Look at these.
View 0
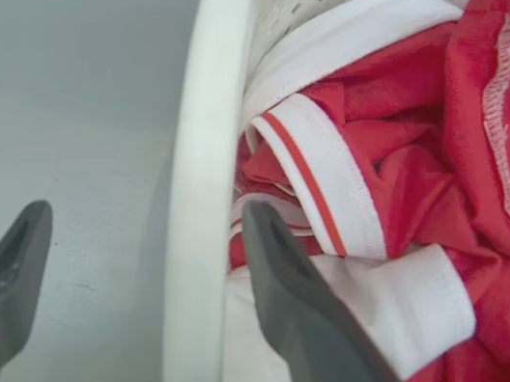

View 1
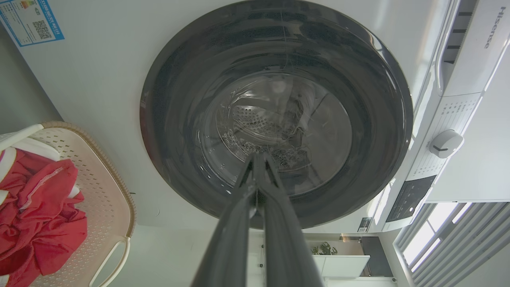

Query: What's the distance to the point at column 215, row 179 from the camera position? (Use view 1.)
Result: ~45.2 cm
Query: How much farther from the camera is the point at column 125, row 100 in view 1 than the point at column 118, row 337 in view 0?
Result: 12.6 cm
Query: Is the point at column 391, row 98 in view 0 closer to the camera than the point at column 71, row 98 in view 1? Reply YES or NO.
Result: YES
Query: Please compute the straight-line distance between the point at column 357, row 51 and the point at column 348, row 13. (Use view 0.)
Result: ~1.4 cm
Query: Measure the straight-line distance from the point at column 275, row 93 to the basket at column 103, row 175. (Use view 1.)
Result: ~37.2 cm
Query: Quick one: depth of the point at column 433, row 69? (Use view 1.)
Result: ~29.4 cm
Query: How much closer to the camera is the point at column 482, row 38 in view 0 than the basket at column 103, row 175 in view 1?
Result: 21.6 cm
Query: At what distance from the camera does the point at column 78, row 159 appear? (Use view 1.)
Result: ~34.4 cm
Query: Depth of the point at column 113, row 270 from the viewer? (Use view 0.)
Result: ~21.7 cm
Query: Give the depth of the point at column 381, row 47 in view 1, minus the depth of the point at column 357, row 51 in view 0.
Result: 7.8 cm
